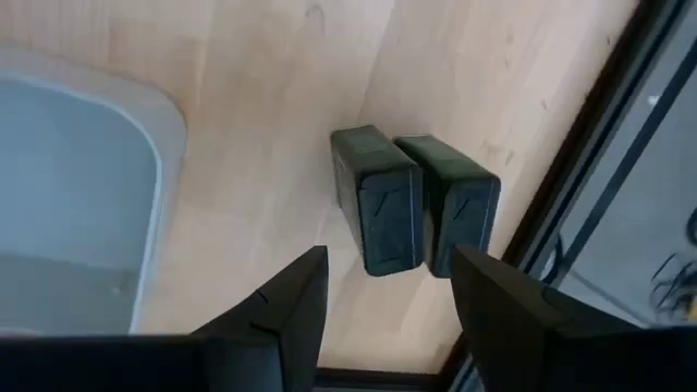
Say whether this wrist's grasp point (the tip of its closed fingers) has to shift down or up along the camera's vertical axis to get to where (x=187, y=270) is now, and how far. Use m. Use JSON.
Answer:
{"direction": "down", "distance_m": 0.034}

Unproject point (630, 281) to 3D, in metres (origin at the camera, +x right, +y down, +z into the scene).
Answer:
(1.224, 0.377, 1.541)

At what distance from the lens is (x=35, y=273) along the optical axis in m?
0.216

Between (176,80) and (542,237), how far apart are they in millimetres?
278

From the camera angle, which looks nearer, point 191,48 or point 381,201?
point 381,201

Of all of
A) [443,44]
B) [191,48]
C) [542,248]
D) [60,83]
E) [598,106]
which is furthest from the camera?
[542,248]

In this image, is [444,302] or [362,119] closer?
[362,119]

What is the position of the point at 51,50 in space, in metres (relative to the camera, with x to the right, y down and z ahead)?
(-0.153, -0.074, 0.181)

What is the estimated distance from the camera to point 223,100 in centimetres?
20.7

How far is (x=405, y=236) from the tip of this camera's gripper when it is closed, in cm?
6.2

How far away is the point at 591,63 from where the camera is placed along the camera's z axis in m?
0.242

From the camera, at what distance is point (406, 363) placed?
1.074 ft

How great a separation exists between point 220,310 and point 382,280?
126 millimetres

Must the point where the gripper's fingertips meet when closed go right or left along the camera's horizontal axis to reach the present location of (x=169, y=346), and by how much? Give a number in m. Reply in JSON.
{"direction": "left", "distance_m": 0.029}

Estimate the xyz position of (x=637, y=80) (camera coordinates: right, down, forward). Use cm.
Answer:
(19.1, -7.7, 23.4)

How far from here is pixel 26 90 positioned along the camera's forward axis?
18.5 centimetres

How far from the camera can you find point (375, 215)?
0.529 feet

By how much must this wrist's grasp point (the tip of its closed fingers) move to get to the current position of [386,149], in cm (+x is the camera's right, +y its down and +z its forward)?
(0.7, -4.1, 6.9)

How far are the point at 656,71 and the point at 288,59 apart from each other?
241 mm

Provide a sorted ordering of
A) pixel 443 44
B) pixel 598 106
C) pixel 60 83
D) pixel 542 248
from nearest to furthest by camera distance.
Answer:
pixel 60 83 → pixel 443 44 → pixel 598 106 → pixel 542 248

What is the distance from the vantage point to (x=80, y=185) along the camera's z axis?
209 millimetres

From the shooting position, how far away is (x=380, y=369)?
0.324m

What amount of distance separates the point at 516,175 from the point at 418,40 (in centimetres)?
12.7

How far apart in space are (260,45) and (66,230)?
165 millimetres

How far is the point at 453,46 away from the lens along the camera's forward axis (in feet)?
0.721

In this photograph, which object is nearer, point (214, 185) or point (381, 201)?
point (381, 201)

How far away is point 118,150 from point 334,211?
13.7 centimetres
